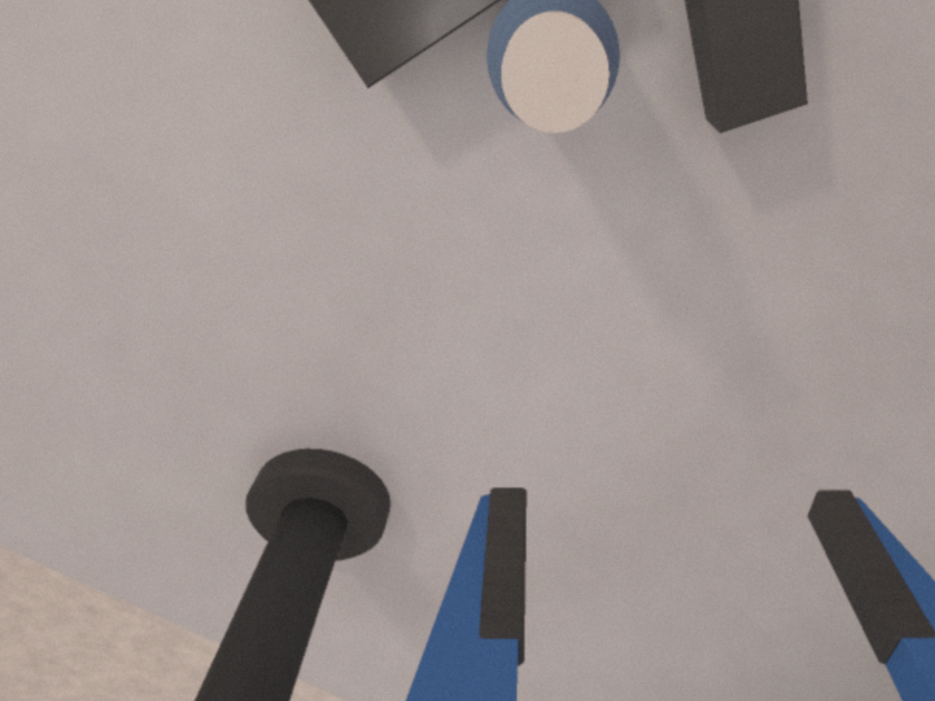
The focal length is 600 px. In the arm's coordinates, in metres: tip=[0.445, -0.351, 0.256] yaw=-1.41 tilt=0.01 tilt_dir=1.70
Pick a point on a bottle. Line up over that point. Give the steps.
Bottle: pixel (553, 54)
Spot straight below the gripper: (589, 159)
Error right in the picture ≈ -0.020 m
Error up in the picture ≈ 0.056 m
Picture right, in the arm's axes = (cos(yaw), sin(yaw)) = (cos(-1.41), sin(-1.41)) = (0.160, -0.987)
Picture up, in the arm's axes = (-sin(yaw), cos(yaw)) = (0.987, 0.160)
Move = error right · picture right + error up · picture up = -0.020 · (0.160, -0.987) + 0.056 · (0.987, 0.160) = (0.052, 0.029) m
Goal = tip + move = (0.445, -0.351) + (0.052, 0.029) = (0.497, -0.322) m
Distance to move = √(0.052² + 0.029²) = 0.060 m
Lined up to begin with (within 0.02 m)? 0.060 ≥ 0.02, so no
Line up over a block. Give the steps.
Block: pixel (743, 30)
Spot straight below the gripper: (589, 159)
Error right in the picture ≈ 0.053 m
Error up in the picture ≈ 0.057 m
Picture right, in the arm's axes = (cos(yaw), sin(yaw)) = (cos(-1.41), sin(-1.41)) = (0.160, -0.987)
Picture up, in the arm's axes = (-sin(yaw), cos(yaw)) = (0.987, 0.160)
Move = error right · picture right + error up · picture up = 0.053 · (0.160, -0.987) + 0.057 · (0.987, 0.160) = (0.065, -0.043) m
Goal = tip + move = (0.445, -0.351) + (0.065, -0.043) = (0.510, -0.394) m
Distance to move = √(0.065² + (-0.043)²) = 0.078 m
Lined up to begin with (within 0.02 m)? 0.078 ≥ 0.02, so no
